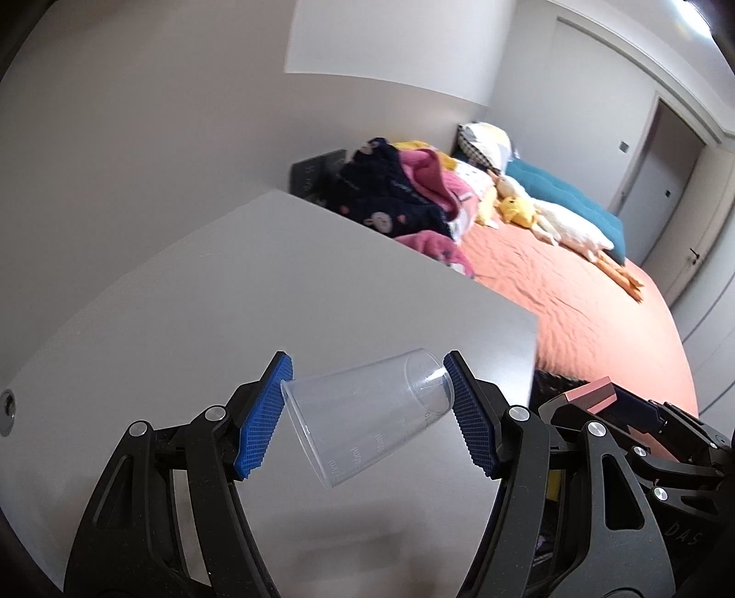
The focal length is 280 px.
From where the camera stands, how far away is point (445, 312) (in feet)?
1.106

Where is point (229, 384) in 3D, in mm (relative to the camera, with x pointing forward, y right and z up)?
(221, -123, -82)

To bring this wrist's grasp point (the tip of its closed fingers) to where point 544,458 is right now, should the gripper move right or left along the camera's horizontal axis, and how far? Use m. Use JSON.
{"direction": "right", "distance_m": 0.046}

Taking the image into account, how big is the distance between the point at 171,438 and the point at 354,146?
0.709 metres

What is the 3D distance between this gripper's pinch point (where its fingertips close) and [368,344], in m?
0.155

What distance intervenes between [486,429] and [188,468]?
0.269ft

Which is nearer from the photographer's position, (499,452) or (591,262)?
(499,452)

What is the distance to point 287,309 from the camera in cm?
29.6

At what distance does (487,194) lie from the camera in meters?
1.315

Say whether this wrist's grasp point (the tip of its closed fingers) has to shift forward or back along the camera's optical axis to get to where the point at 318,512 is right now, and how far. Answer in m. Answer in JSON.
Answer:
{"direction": "forward", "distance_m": 0.031}

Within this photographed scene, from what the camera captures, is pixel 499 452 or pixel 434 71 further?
pixel 434 71

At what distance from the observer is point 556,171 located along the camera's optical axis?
210.5 cm

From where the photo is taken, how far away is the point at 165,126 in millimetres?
231

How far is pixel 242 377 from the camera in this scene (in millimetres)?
230

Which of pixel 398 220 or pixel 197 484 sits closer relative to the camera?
pixel 197 484

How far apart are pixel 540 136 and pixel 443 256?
255.7cm

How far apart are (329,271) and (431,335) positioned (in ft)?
0.480

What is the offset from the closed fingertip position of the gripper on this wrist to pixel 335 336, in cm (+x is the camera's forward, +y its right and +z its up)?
(15.3, -3.3, -0.9)

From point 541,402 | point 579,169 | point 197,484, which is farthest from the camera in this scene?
point 579,169

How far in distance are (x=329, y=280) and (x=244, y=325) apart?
0.116 m

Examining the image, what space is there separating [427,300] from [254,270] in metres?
0.217

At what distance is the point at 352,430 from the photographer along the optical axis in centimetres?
9.3

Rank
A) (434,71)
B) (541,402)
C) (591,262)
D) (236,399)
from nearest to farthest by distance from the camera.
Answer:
1. (236,399)
2. (541,402)
3. (434,71)
4. (591,262)

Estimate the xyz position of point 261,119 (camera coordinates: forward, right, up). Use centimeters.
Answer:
(36.2, -16.8, 27.2)

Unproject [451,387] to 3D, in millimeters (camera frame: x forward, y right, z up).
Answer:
(106, 34, -38)

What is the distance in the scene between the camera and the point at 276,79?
33.1 cm

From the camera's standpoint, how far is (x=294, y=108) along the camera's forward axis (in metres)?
0.405
